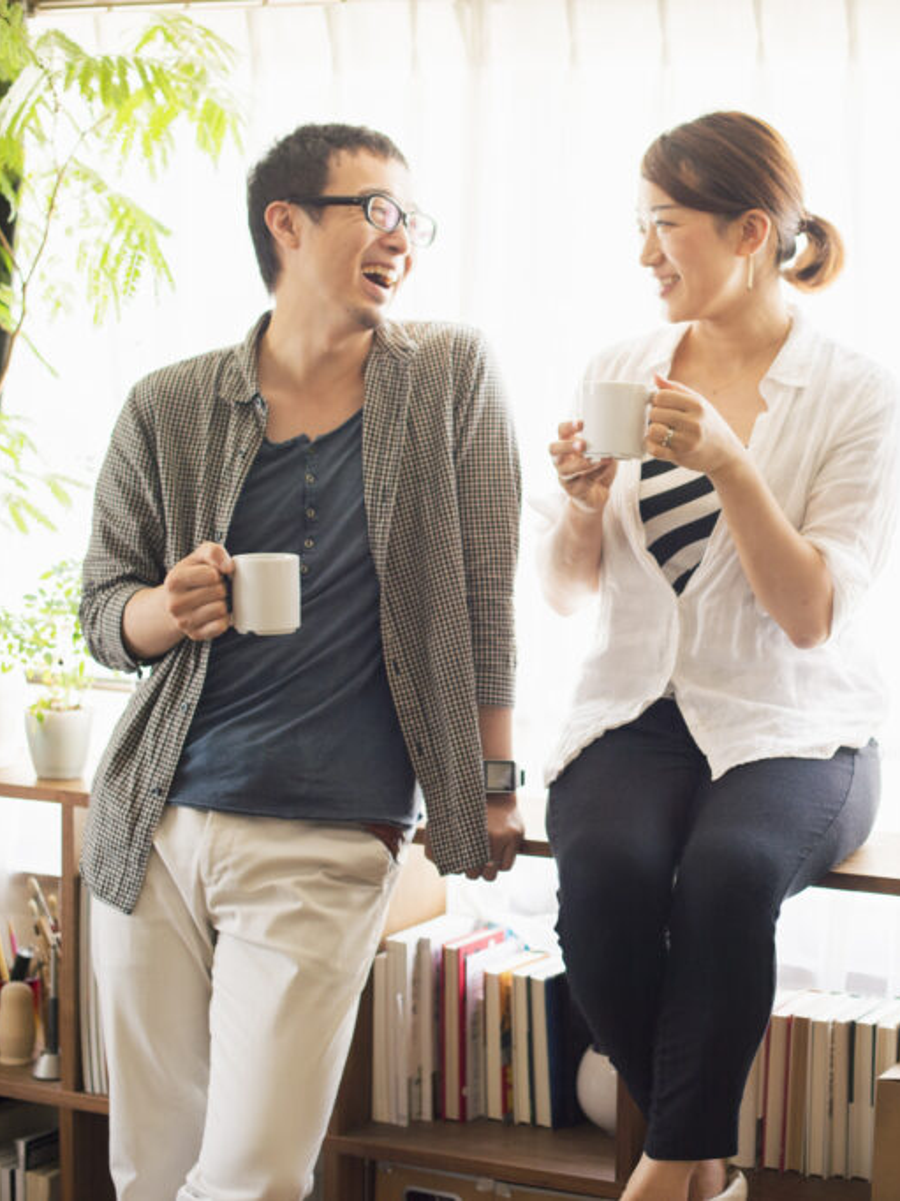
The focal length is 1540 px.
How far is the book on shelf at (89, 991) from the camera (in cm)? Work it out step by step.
Edge pixels: (82, 888), (93, 1095)
True size ≈ 32.1 cm
Size in the image = sqrt((93 - 82)^2 + (1095 - 888)^2) = 207 px
Distance from the camera = focal length * true size / size in the image = 1540 * 32.1 / 207 = 238.8 cm
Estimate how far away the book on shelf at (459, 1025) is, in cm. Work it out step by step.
Edge pixels: (484, 930), (443, 1119)
True size ≈ 28.0 cm
Size in the image = sqrt((484 - 443)^2 + (1119 - 930)^2) = 193 px
Distance from the camera = focal length * true size / size in the image = 1540 * 28.0 / 193 = 223.4 cm
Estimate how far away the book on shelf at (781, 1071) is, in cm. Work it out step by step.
Edge pixels: (790, 994), (765, 1167)
True size ≈ 24.1 cm
Size in the image = sqrt((790 - 765)^2 + (1167 - 994)^2) = 175 px
Distance from the camera = focal length * true size / size in the image = 1540 * 24.1 / 175 = 212.1 cm
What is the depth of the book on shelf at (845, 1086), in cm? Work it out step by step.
Edge pixels: (854, 997), (843, 1178)
True size ≈ 24.7 cm
Size in the image = sqrt((854 - 843)^2 + (1178 - 997)^2) = 181 px
Distance from the camera = focal length * true size / size in the image = 1540 * 24.7 / 181 = 210.2 cm
